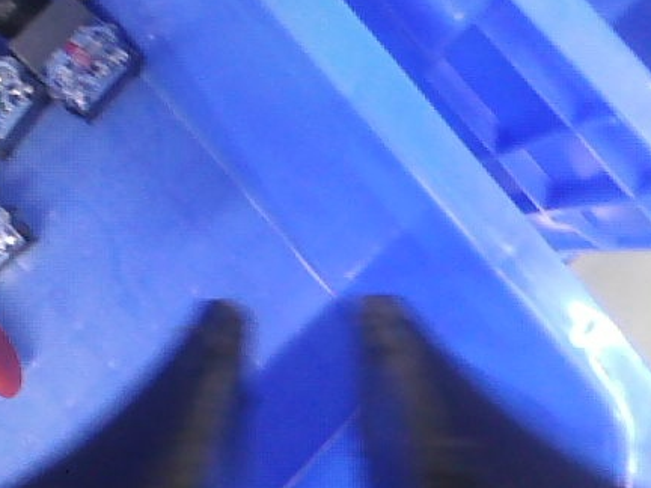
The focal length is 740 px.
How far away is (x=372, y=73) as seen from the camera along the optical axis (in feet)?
0.586

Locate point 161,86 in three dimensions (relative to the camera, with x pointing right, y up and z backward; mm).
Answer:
(-70, 68, -311)

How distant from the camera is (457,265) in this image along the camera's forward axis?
0.196m

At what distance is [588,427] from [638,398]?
0.016 m

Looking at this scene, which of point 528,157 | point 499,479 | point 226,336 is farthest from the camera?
point 528,157

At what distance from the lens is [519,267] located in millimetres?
181

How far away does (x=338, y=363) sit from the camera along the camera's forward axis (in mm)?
329

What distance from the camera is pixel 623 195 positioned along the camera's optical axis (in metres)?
0.225

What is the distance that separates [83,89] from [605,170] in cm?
19.2

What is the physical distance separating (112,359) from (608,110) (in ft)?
0.703

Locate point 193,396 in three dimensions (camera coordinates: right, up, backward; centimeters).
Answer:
(-1.6, -1.9, -9.2)

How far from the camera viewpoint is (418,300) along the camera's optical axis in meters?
0.243

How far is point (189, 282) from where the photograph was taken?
31.9cm

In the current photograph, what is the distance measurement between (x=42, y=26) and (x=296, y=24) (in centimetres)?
14.9

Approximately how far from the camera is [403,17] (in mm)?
219

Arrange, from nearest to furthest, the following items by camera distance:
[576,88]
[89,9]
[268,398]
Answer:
1. [576,88]
2. [89,9]
3. [268,398]

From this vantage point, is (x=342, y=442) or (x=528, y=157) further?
(x=342, y=442)

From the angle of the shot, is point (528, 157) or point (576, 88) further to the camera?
point (528, 157)

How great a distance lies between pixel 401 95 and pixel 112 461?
125 millimetres

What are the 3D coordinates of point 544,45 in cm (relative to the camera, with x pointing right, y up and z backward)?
(5.8, 5.3, -19.6)

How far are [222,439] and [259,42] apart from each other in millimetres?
136

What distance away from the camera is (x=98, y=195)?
31.0 centimetres
